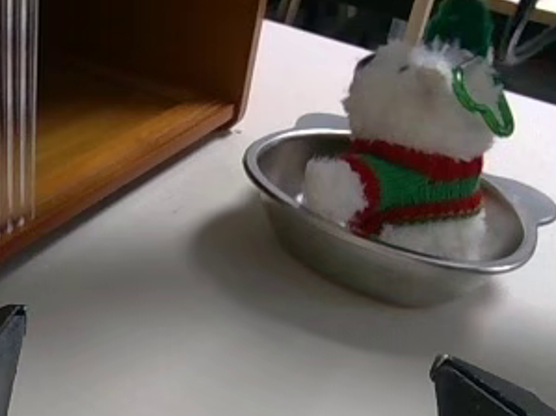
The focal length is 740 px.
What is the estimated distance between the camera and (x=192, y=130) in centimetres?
44.9

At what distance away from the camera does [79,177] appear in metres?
0.363

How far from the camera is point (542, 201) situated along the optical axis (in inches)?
17.10

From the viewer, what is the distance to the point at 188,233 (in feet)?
1.264

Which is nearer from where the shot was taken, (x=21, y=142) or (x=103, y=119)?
(x=21, y=142)

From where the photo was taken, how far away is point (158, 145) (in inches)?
16.53

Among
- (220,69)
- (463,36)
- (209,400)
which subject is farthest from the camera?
(220,69)

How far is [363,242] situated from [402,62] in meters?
0.087

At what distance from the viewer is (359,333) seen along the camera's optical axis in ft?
1.111

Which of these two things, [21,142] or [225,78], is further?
[225,78]

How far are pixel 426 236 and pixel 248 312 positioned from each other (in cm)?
10.0

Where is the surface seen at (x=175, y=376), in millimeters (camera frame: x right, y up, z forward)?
(-41, -68, 287)

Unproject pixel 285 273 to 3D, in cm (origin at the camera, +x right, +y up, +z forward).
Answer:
(0.3, -3.3, 37.0)

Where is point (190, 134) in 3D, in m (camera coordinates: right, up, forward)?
(-0.053, 0.044, 0.448)

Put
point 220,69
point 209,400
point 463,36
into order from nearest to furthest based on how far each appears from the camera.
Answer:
point 209,400 < point 463,36 < point 220,69

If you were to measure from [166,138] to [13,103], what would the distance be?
148 millimetres

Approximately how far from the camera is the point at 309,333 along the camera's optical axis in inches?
13.03

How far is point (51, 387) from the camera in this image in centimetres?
26.7

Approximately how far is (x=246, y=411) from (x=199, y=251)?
0.112 m

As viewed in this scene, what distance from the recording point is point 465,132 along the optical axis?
360mm

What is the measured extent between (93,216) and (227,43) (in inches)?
6.28

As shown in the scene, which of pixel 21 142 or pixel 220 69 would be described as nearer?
pixel 21 142

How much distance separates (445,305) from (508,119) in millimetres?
93
